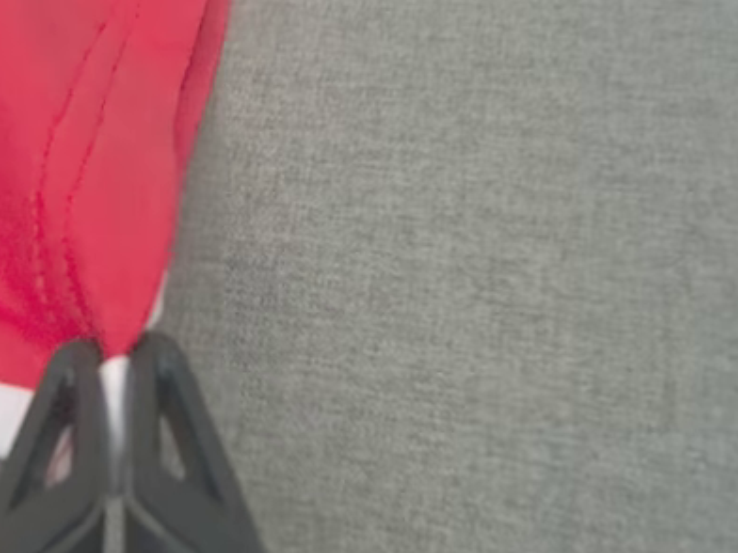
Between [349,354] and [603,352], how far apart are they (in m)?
0.040

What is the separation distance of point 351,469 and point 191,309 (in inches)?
1.57

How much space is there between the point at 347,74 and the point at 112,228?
67mm

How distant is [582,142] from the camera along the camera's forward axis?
18.5 centimetres

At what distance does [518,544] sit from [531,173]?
67 mm

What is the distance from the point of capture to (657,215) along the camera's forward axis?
177 mm

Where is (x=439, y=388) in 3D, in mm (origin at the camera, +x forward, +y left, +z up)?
(162, -11, -19)

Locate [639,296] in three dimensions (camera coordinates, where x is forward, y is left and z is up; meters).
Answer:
(0.170, -0.043, -0.003)

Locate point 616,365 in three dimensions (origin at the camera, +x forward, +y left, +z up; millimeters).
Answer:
(164, -38, -14)

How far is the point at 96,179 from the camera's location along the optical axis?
15.3 cm

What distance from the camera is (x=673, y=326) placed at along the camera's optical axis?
16.8cm

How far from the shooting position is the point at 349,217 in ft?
0.578

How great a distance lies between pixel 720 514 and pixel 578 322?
3.5 centimetres

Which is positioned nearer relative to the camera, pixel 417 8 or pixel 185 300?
pixel 185 300

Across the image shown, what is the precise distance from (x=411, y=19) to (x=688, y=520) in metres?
0.106

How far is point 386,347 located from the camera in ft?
0.539

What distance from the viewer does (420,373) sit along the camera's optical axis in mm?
162

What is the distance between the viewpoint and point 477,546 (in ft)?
0.494

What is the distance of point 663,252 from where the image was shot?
17.4cm
